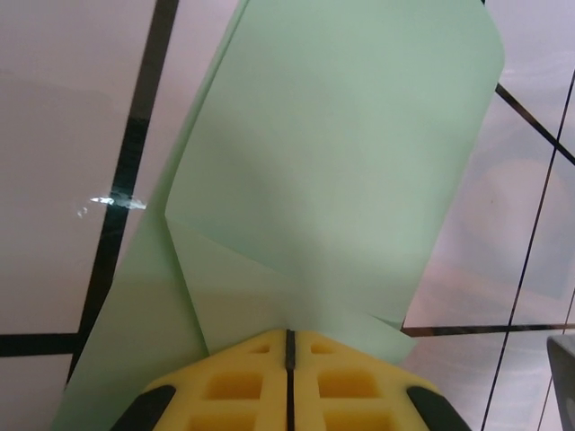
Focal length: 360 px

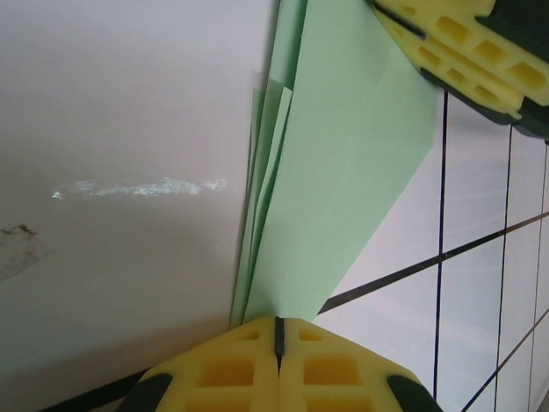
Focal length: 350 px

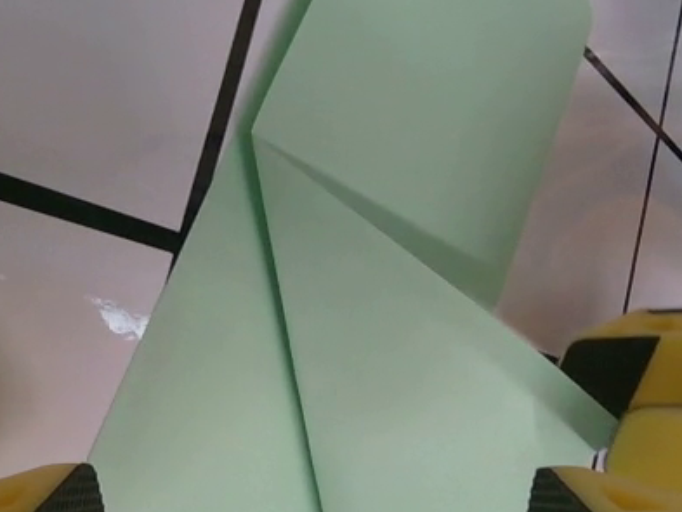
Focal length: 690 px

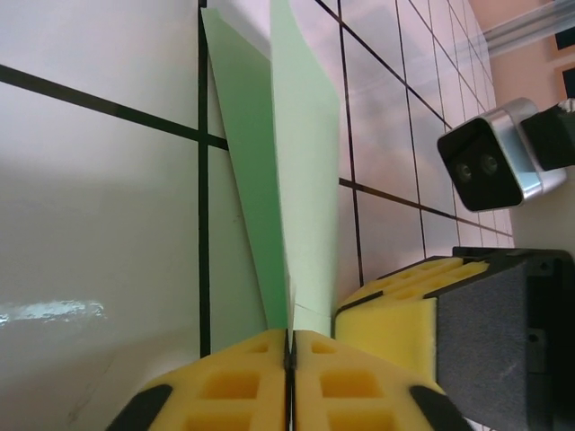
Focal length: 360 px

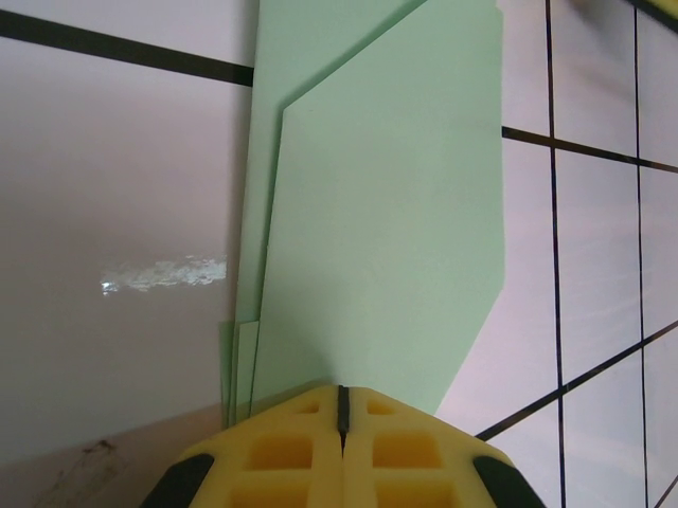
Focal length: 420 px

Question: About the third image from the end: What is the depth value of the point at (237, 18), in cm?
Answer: 12.6

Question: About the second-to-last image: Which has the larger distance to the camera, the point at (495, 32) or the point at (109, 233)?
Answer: point at (495, 32)

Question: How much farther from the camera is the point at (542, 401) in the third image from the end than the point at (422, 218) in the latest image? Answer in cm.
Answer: 6.3

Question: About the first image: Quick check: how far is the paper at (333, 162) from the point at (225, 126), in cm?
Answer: 3.3

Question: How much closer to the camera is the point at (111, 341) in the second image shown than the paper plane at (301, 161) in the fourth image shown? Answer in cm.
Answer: 8.3

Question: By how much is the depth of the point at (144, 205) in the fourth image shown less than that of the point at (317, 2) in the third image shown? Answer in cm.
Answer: 4.2

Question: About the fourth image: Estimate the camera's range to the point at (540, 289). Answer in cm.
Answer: 12.9

